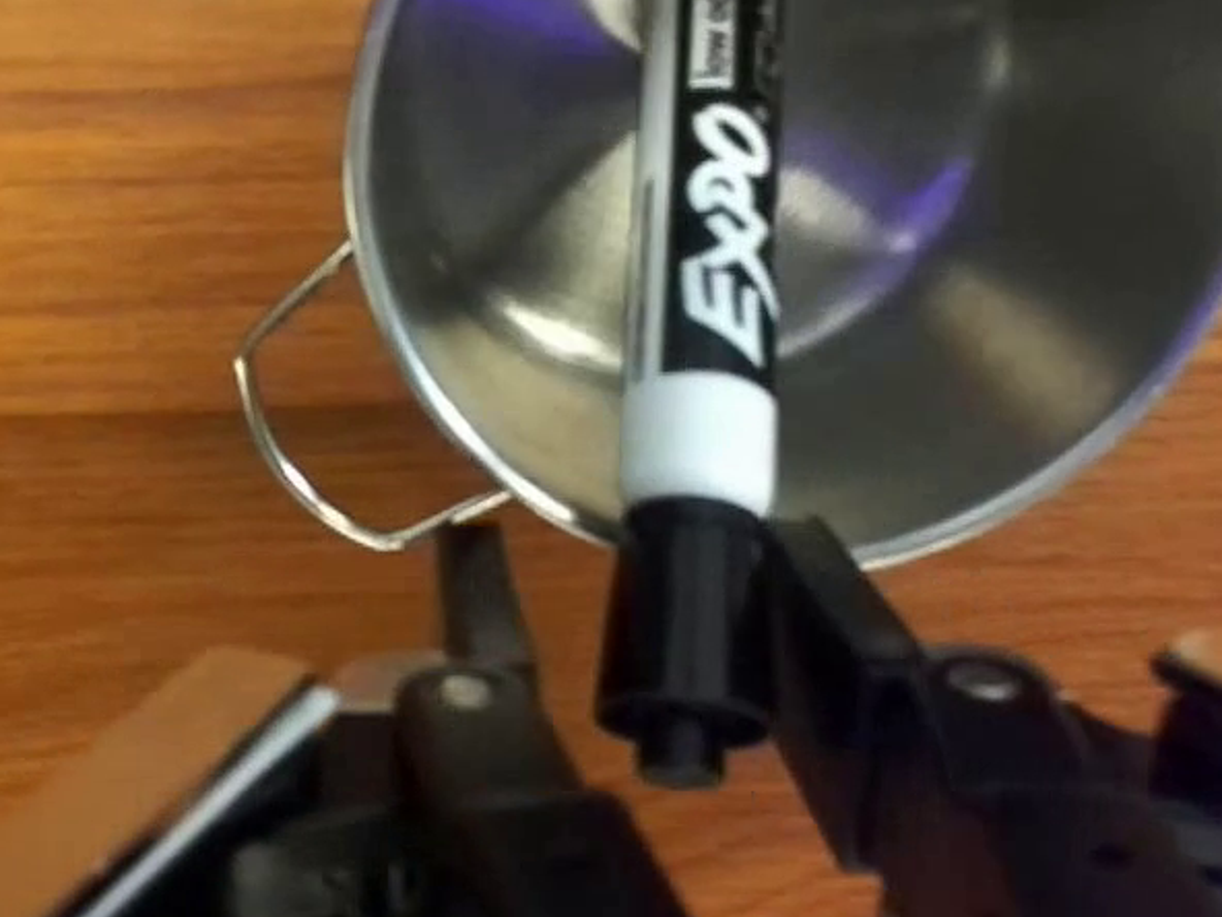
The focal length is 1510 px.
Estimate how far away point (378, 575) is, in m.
0.243
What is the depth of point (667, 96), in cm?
17.3
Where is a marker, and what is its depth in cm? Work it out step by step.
Location: (704, 302)
Edge pixels: (628, 311), (777, 318)
Apparent size = sqrt((777 - 628)**2 + (318 - 311)**2) = 149 px
True size ~ 1.6 cm
Depth = focal length * true size / apparent size = 1510 * 1.6 / 149 = 16.2 cm
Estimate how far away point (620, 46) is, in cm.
21.0
